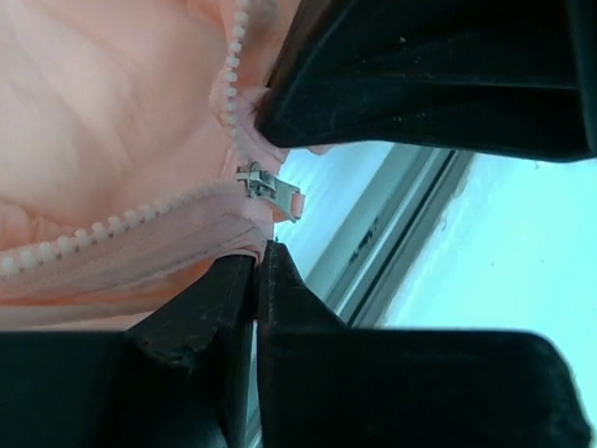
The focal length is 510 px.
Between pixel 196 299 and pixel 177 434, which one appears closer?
pixel 177 434

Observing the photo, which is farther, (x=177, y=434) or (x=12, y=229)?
(x=12, y=229)

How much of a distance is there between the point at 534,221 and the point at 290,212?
0.719 feet

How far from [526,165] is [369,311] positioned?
142 millimetres

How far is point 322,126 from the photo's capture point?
128 mm

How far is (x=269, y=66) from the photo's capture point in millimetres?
142

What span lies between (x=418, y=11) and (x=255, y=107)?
5.7cm

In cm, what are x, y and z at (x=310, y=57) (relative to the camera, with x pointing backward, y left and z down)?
(-10.5, -0.3, -3.5)

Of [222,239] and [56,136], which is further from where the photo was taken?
[56,136]

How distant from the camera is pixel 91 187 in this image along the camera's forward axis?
18.6 cm

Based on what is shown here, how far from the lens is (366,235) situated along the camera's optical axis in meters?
0.257

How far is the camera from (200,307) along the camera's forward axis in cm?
9.4

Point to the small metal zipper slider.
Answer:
(268, 186)

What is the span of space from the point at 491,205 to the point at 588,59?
22.9 cm

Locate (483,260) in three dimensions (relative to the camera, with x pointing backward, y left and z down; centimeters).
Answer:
(-28.8, -10.3, 2.0)

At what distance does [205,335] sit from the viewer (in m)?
0.081

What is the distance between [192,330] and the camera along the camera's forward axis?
0.084m

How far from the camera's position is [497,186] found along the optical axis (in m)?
0.299
